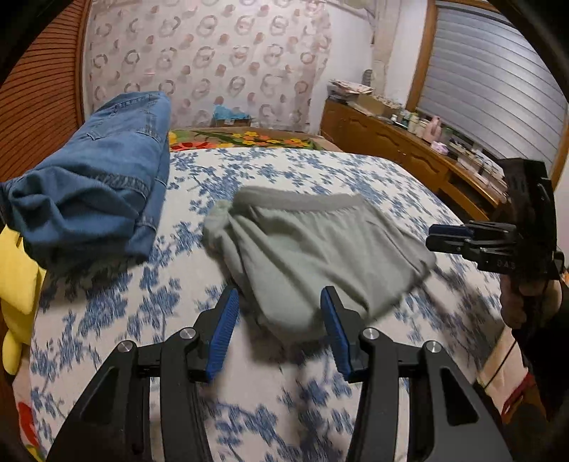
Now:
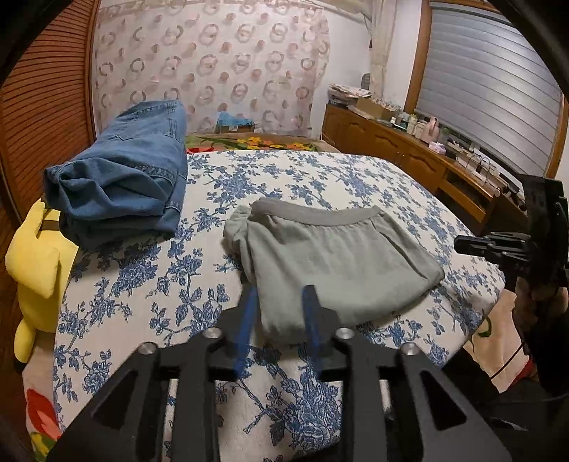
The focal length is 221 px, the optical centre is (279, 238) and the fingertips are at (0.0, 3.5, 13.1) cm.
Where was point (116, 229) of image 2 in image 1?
[81, 251]
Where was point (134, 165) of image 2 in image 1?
[96, 174]
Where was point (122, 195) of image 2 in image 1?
[82, 213]
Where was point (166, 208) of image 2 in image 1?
[137, 226]
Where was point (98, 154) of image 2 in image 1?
[58, 162]
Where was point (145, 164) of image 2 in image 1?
[109, 173]
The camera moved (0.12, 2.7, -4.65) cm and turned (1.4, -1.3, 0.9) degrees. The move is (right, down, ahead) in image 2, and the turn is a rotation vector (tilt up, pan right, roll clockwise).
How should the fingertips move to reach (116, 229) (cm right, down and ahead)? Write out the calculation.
In image 1: (81, 251)
Lens distortion: too large to triangulate
Depth ≈ 17.5 cm
Right of the camera ≈ -16.0 cm
Down from the camera ≈ -1.0 cm
Offset = (right, down, depth) - fingertips = (-16.0, -1.0, 17.5) - (0.0, 3.5, 13.1) = (-16.0, -4.5, 4.4) cm
Between the fingers? no
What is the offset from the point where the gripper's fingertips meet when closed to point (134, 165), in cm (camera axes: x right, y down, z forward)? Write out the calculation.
In image 1: (96, 174)
Lens distortion: too large to triangulate
Depth ≈ 17.1 cm
Right of the camera ≈ -13.9 cm
Down from the camera ≈ -7.1 cm
Offset = (right, down, depth) - fingertips = (-13.9, -7.1, 17.1) - (0.0, 3.5, 13.1) = (-13.9, -10.6, 4.0) cm
Between the fingers? no
